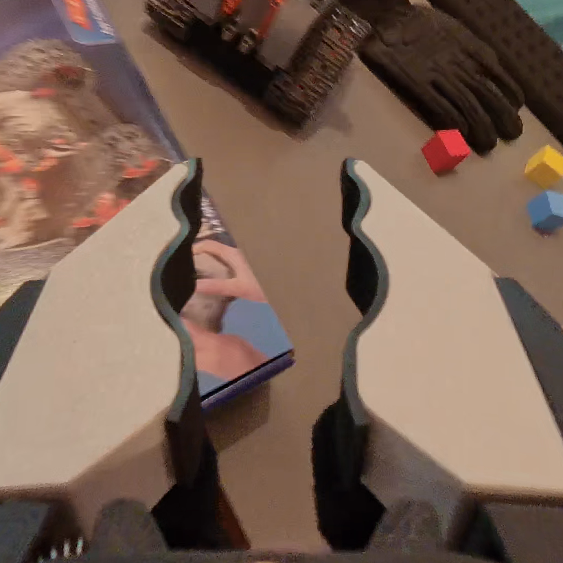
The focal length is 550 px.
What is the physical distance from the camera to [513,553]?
0.061 metres

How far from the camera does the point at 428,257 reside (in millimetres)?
99

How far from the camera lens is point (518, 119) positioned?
52.4 cm

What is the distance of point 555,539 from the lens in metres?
0.062

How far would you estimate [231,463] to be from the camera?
0.318 m

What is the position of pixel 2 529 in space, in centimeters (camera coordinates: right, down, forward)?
(-2.9, 2.5, 6.1)

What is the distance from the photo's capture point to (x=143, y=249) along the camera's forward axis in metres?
0.098

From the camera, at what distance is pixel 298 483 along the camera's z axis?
1.078ft

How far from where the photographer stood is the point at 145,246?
9.9cm

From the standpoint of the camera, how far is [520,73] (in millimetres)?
571
